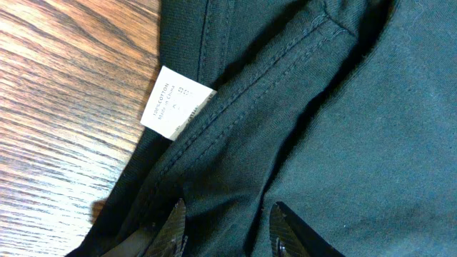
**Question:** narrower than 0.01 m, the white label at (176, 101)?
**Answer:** No.

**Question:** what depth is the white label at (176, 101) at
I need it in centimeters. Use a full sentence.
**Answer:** The estimated depth of the white label at (176, 101) from the camera is 9.8 cm.

